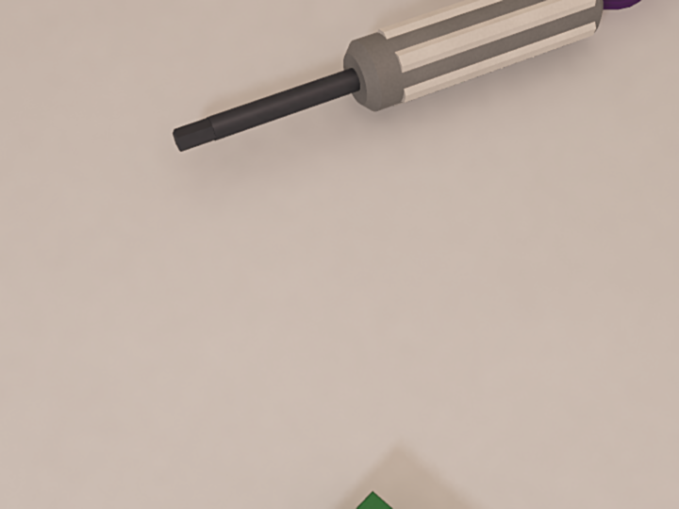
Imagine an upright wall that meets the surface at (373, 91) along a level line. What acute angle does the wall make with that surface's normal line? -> 79°.
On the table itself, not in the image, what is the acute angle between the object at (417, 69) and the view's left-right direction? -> 26°.
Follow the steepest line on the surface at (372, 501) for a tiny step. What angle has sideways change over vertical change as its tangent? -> 88°.
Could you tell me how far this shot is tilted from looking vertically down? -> 34°.
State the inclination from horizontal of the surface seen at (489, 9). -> 5°.
